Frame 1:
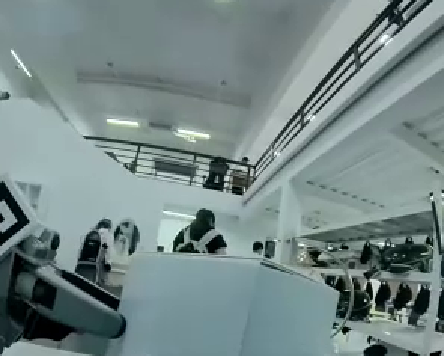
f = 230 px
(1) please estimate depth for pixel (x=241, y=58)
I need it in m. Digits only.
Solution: 5.54
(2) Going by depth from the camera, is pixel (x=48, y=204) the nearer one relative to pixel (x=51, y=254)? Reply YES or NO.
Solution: NO.
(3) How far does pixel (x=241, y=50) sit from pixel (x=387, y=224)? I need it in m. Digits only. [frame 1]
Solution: 5.11
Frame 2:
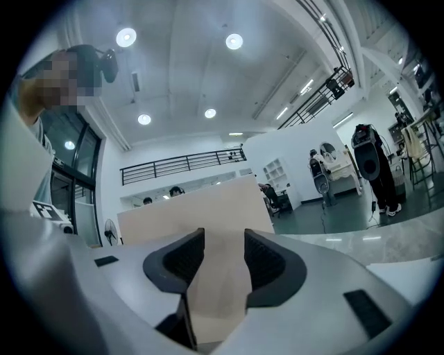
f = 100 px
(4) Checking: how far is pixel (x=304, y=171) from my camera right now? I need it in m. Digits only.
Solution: 2.84
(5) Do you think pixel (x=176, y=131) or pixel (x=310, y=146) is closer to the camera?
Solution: pixel (x=310, y=146)
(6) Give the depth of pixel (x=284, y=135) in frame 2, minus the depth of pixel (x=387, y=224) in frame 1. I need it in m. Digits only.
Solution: 1.67
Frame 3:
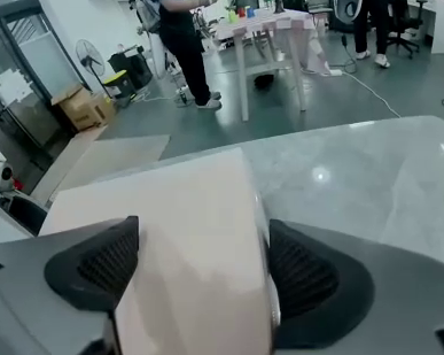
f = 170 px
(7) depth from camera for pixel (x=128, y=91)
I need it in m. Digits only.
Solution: 2.58
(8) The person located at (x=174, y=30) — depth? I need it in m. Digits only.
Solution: 1.00
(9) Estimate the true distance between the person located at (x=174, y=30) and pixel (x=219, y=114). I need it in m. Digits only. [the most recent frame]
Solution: 0.86
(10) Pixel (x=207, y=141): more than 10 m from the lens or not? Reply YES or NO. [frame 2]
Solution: NO.
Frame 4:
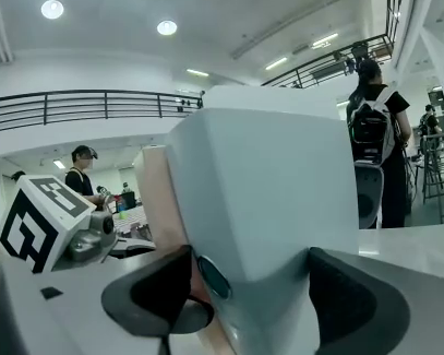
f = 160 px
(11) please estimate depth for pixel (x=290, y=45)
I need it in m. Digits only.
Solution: 5.49
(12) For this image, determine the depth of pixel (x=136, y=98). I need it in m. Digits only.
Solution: 4.14
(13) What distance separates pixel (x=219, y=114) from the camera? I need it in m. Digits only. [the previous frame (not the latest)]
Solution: 1.59
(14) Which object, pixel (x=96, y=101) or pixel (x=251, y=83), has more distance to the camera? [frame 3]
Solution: pixel (x=96, y=101)
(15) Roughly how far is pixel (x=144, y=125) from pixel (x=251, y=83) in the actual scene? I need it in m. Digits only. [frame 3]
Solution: 1.39
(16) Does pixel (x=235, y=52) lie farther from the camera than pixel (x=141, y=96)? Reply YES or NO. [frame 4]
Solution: YES.
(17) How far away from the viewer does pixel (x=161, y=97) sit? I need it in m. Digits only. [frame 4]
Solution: 4.66
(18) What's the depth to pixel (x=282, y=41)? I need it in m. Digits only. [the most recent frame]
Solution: 5.26
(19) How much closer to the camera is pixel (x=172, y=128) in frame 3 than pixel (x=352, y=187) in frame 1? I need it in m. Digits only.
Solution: 1.84
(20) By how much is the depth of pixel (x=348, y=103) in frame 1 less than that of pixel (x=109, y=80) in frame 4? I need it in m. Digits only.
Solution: 1.67
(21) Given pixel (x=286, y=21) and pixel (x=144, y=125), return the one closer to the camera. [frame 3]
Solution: pixel (x=286, y=21)
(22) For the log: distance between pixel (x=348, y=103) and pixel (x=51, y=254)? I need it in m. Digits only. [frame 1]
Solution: 2.38
